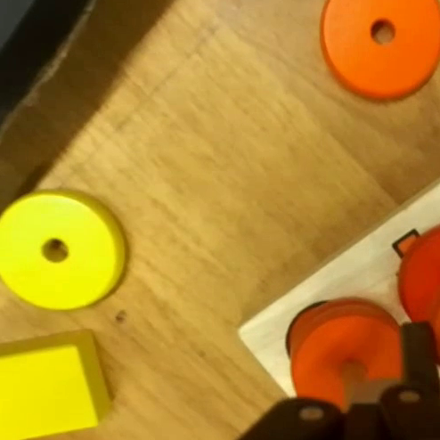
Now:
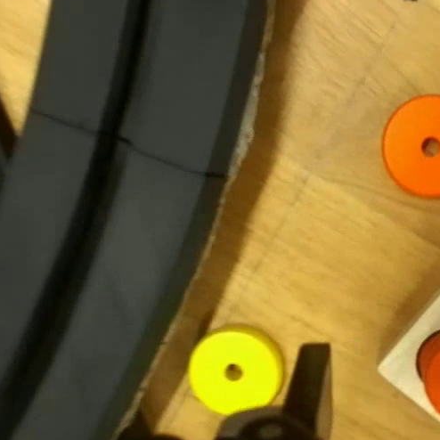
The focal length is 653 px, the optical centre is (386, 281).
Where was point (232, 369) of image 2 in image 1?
[54, 246]
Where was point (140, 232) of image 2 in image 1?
out of view
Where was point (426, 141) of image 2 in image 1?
[378, 23]
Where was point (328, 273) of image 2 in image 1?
[213, 158]
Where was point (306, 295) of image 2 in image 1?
[179, 178]
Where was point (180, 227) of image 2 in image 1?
[14, 11]
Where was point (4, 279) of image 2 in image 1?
out of view
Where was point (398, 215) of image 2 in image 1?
[320, 109]
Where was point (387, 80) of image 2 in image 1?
out of view
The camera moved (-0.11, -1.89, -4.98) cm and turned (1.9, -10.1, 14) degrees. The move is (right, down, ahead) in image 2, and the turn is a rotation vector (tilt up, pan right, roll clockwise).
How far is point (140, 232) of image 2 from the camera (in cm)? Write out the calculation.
Match in image 1: out of view, so can't triangulate
Depth ~ 21.0 cm
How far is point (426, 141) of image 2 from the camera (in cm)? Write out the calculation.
Match in image 1: (378, 23)
Lens distortion: small
Corrected for the turn = (378, 23) rotated by (-1.9, 10.1, -14) degrees = (433, 42)
Shift in y = 42 - 141 = -99 px
Pixels from centre = 42 - 281 = -239 px
Depth = (focal length * move down - pixels from centre * move ahead) / shift = (653 * (-1.89) - (-239) * (-4.98)) / (-99) = (-1234.17 - 1190.22) / (-99) = -2424.39 / (-99) = 24.5 cm
